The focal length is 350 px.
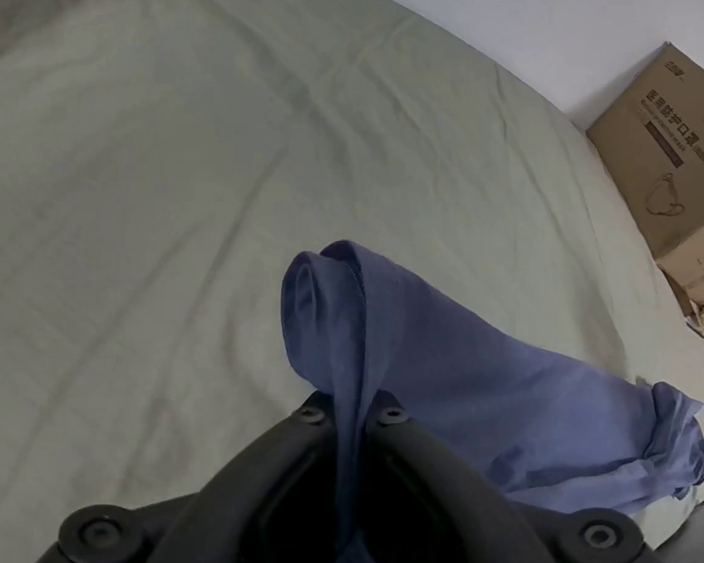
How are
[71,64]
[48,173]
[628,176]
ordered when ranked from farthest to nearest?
[628,176]
[71,64]
[48,173]

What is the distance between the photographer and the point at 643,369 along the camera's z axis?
1.281 feet

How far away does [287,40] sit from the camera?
0.368 m

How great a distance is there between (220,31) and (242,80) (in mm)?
113

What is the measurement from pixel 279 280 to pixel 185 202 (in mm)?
84

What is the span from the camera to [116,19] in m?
0.259

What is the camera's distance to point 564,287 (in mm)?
370

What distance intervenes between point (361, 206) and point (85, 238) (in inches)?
8.16

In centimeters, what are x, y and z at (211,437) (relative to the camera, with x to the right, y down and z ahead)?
(-7.2, 8.3, 16.1)

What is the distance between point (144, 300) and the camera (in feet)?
0.575

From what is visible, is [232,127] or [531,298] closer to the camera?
[232,127]

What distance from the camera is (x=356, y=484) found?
0.089 m

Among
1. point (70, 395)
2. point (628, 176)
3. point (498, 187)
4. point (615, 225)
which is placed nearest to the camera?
point (70, 395)

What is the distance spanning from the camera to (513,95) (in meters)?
0.704

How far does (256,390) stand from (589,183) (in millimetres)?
801

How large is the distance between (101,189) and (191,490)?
0.192m

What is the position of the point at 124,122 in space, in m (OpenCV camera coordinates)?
(-0.180, -0.120, 0.215)

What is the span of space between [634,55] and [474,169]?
40.86 inches

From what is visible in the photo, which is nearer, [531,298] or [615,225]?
[531,298]

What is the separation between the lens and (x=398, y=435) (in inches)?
3.35

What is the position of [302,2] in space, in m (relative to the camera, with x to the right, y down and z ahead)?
(-0.088, -0.480, 0.465)

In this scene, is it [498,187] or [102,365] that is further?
[498,187]

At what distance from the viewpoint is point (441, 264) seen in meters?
0.291
